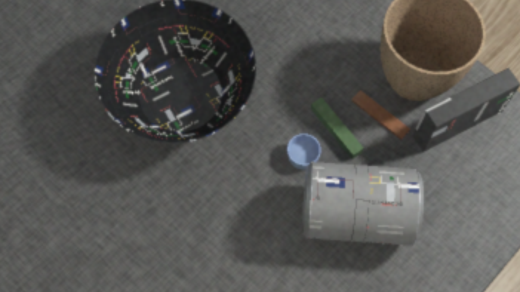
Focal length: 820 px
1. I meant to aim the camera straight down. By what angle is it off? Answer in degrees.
Roughly 21°
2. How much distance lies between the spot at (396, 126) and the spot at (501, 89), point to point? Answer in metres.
Roughly 0.116 metres
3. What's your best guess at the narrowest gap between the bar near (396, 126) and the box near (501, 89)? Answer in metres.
Roughly 0.006 metres
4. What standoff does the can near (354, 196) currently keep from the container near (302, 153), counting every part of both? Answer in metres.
Roughly 0.010 metres
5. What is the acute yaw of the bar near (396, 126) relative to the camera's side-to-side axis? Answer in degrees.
Roughly 42°
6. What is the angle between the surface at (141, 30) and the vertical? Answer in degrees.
Roughly 29°
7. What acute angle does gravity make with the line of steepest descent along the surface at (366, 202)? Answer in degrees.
Roughly 74°
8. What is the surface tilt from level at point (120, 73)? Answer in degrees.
Roughly 58°
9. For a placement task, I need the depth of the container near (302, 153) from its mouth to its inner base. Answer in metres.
Roughly 0.014 metres
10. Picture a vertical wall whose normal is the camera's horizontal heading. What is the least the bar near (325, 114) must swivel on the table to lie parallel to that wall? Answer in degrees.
Roughly 54°
